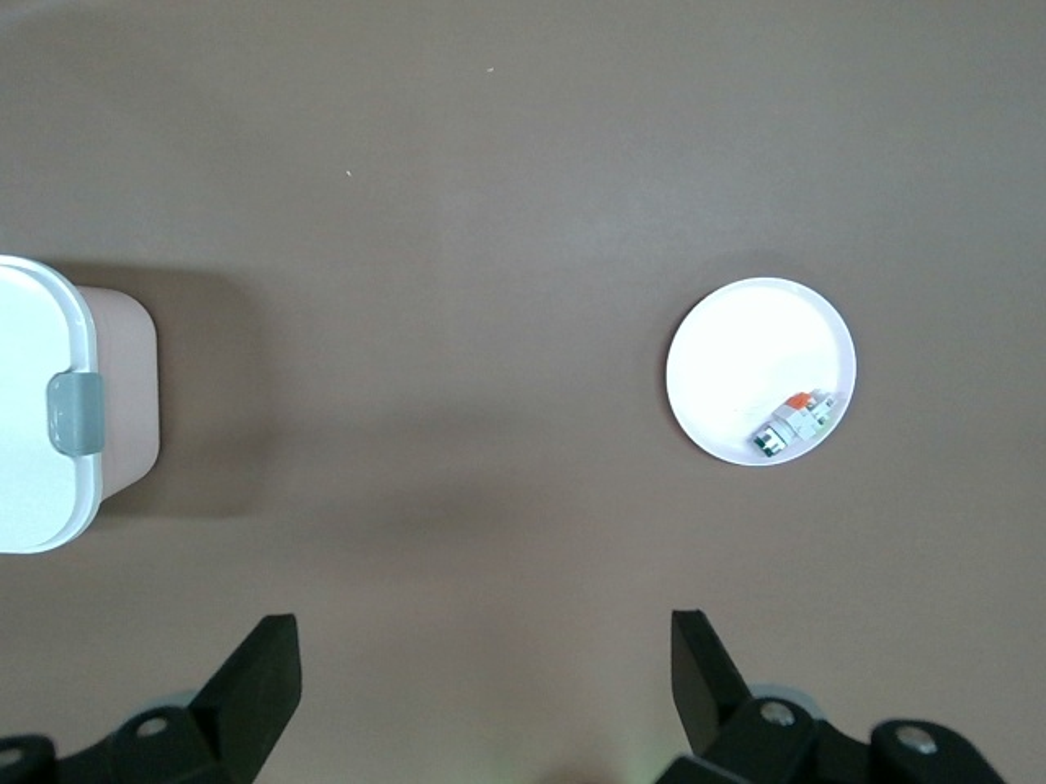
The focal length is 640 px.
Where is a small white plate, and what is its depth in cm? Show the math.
Location: (764, 338)
Edge pixels: (667, 371), (855, 371)
Size in pixels = 855 − 667 = 188 px
Actual size ≈ 18.3 cm
Depth = focal length × actual size ÷ size in pixels = 640 × 18.3 ÷ 188 = 62.3 cm
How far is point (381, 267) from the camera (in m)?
0.624
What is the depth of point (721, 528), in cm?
65.4
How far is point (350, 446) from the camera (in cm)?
65.0
